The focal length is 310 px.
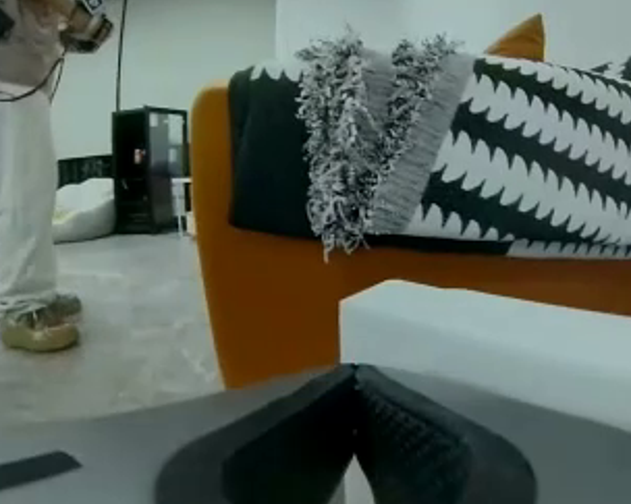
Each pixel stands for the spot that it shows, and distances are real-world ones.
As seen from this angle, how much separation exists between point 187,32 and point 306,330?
3350mm

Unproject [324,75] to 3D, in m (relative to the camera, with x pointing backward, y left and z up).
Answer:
(-0.232, -0.005, 0.143)

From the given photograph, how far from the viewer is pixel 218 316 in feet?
1.10

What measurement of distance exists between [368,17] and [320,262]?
9.120 ft

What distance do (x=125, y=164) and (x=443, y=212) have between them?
2842mm

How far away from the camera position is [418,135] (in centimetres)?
22.0

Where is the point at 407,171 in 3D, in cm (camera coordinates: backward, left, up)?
(-22.2, -6.9, 6.0)

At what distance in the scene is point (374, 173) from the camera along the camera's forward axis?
22.2 cm

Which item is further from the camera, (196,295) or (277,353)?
(196,295)

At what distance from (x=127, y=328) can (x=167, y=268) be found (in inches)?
25.92

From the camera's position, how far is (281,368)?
329mm

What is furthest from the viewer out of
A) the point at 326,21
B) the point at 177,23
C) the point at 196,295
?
the point at 177,23

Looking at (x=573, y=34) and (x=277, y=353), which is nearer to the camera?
(x=277, y=353)

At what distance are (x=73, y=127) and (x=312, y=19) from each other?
2.69 m

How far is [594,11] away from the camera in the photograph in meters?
0.37

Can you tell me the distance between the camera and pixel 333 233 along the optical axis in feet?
0.79

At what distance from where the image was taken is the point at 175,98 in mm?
2688

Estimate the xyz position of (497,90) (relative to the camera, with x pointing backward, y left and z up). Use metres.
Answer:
(-0.220, -0.156, 0.139)

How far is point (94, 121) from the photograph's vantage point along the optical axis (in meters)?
2.77

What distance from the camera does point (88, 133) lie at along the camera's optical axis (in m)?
2.80

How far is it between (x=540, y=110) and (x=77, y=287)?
65.35 inches

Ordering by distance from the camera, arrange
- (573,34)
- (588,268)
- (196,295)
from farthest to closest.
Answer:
(196,295) → (573,34) → (588,268)

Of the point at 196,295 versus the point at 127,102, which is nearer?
the point at 196,295
